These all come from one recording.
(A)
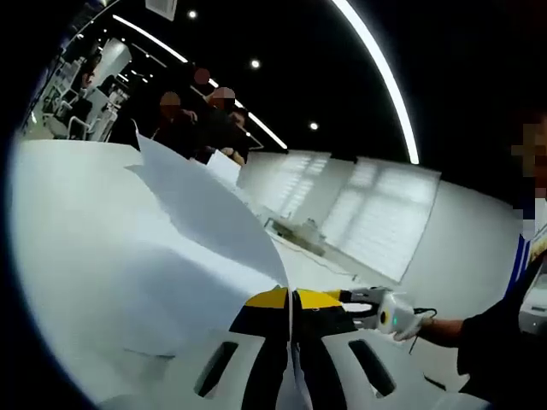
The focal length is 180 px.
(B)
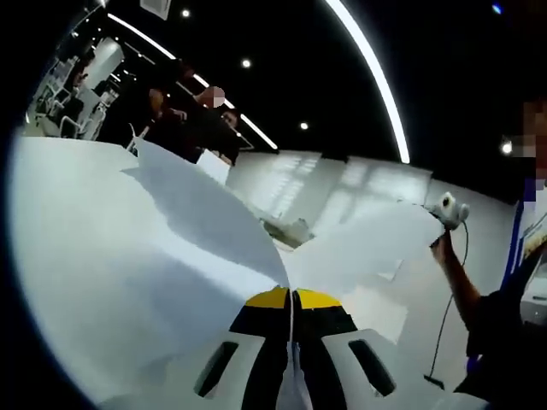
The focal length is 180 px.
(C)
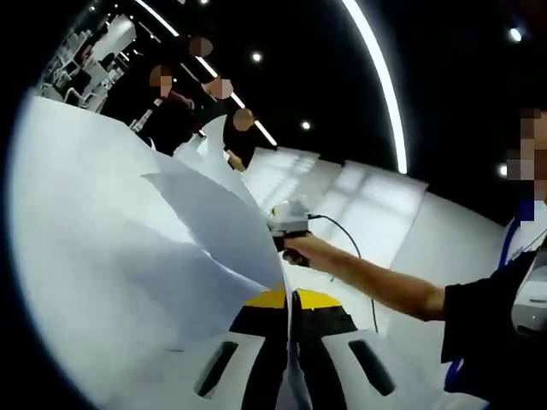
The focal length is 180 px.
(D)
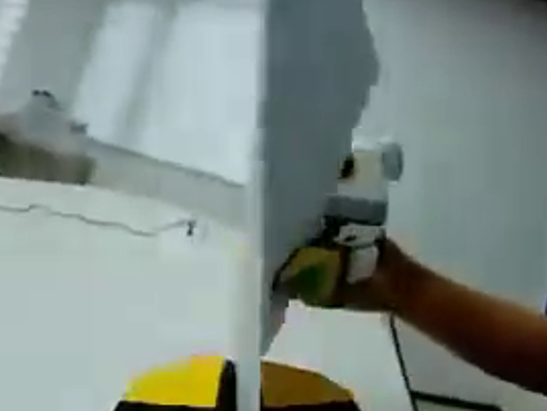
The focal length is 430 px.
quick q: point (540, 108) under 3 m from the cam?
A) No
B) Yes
B)
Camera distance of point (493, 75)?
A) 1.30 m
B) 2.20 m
B)
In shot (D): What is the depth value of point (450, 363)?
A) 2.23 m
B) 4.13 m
A)
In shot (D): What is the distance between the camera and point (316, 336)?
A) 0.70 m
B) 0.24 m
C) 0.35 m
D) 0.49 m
A)
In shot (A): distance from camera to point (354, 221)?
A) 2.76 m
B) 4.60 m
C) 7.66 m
A)
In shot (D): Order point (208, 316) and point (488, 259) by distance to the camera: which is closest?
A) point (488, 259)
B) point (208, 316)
B)
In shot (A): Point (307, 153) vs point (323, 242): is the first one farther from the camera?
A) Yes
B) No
A)
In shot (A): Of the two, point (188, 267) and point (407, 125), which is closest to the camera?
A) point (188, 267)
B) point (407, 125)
A)
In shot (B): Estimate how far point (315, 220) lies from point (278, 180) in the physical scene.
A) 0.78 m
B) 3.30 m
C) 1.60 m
C)
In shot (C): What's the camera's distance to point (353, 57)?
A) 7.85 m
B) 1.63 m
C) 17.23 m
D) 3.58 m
B)
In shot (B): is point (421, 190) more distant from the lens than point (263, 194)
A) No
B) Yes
A)
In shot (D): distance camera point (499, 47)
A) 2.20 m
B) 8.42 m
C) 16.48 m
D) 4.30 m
A)
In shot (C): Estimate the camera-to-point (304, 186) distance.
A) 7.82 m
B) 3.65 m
B)
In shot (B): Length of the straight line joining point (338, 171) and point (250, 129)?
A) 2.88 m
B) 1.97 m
A)
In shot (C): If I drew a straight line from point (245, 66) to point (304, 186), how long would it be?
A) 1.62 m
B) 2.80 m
B)
